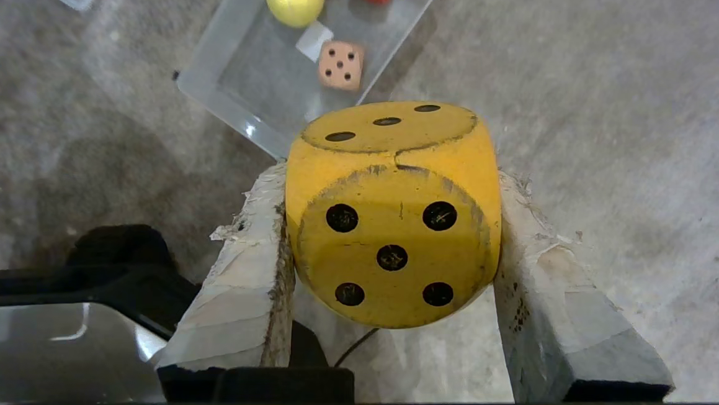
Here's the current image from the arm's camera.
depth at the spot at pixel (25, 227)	562 mm.
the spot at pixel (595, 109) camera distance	490 mm.
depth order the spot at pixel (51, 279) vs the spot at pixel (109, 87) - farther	The spot at pixel (109, 87).
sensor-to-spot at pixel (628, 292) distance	549 mm.
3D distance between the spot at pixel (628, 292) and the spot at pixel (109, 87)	746 mm.
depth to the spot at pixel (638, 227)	525 mm.
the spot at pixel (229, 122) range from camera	504 mm.
